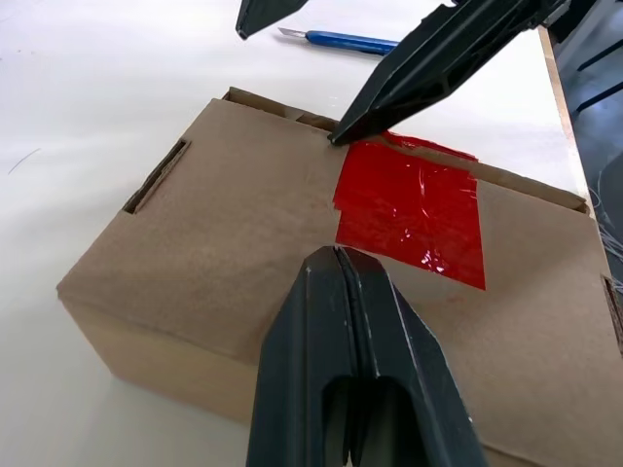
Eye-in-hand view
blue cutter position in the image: (341, 40)
